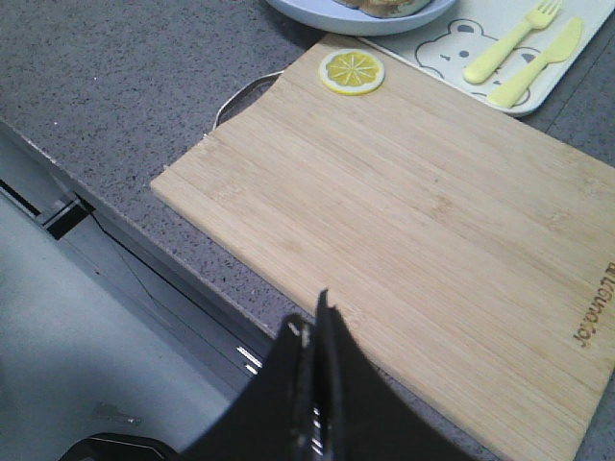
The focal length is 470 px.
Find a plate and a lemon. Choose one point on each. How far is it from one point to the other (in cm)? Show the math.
Plate: at (336, 19), depth ≈ 42.1 cm
Lemon: at (349, 71), depth ≈ 42.4 cm
Difference across the image ≈ 4.6 cm
Depth difference = 42.4 - 42.1 = 0.3 cm
Distance = √(difference across the image² + depth difference²) = √(4.6² + 0.3²) = 4.6 cm
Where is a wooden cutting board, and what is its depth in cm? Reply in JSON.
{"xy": [454, 228], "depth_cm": 34.4}
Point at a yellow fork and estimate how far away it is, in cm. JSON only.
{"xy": [541, 14], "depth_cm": 48.4}
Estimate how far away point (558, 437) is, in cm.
27.1
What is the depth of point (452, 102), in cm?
40.9
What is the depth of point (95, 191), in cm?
37.6
